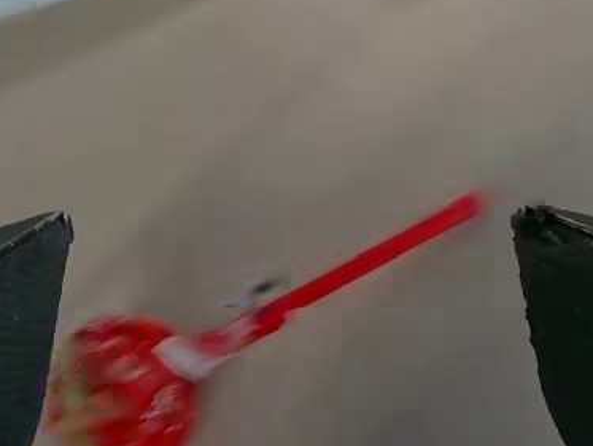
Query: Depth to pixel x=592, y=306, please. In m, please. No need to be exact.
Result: ~0.08 m
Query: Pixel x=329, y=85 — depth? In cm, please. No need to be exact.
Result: ~13 cm
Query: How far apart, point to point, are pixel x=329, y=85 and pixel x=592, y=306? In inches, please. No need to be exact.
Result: ~3 in
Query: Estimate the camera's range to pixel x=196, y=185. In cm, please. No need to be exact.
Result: ~12 cm
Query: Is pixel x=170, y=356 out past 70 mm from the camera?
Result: yes
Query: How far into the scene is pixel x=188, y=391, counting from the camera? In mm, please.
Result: ~105 mm
